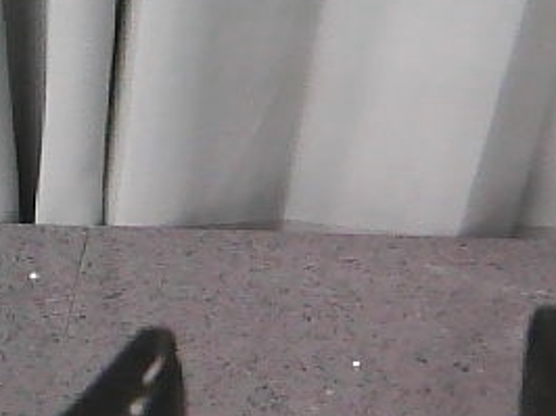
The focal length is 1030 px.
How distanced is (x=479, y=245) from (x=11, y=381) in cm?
30.3

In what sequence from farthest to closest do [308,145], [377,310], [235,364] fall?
[308,145], [377,310], [235,364]

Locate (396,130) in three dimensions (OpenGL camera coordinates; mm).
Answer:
(76, 50, -658)

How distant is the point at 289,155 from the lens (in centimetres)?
69.5

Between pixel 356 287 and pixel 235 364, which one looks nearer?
pixel 235 364

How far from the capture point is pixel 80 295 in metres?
0.62

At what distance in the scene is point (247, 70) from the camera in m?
0.63

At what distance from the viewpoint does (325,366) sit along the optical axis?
0.59 m

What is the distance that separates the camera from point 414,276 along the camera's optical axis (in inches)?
25.66

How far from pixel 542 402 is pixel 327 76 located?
559 mm

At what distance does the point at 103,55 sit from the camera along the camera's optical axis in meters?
0.59

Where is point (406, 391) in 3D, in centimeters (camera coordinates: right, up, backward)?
(7.1, -10.1, -57.8)

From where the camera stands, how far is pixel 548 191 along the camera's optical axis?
71.3cm

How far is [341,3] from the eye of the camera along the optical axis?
61.8 cm

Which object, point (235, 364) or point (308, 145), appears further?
point (308, 145)

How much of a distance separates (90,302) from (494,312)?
0.791ft

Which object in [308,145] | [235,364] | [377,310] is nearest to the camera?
[235,364]

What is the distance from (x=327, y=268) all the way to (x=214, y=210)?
0.294 ft

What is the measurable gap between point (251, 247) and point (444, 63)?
169mm

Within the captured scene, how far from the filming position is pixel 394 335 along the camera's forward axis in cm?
61.1

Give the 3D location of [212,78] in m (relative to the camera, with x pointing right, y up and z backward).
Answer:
(-0.039, 0.078, -0.615)

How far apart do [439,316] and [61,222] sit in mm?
245

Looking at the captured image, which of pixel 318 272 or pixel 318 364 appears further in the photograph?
pixel 318 272
